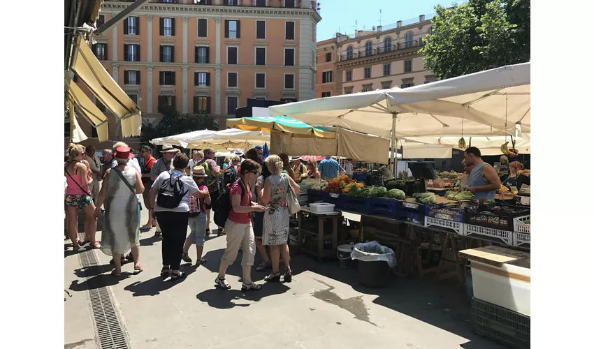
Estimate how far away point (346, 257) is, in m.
6.164
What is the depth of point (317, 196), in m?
7.309
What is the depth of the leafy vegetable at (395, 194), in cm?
580.1
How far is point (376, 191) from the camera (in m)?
6.023
